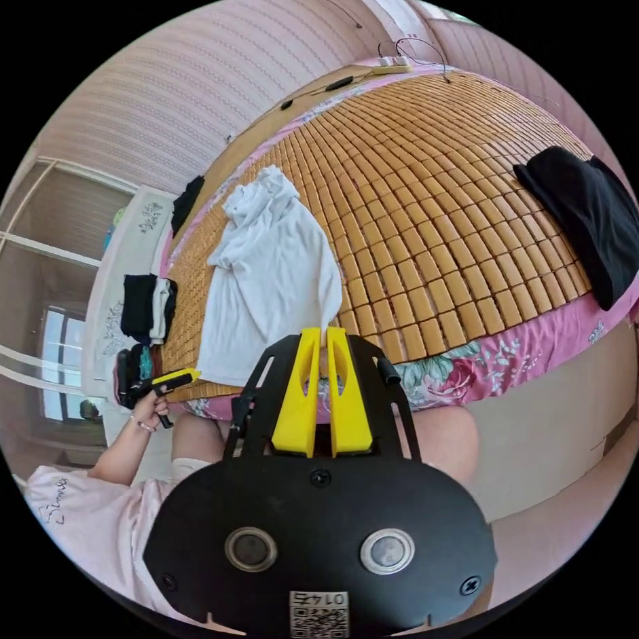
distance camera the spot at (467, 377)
Approximately 21.2 cm
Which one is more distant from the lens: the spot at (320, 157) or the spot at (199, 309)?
The spot at (199, 309)
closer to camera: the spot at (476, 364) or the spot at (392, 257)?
The spot at (476, 364)
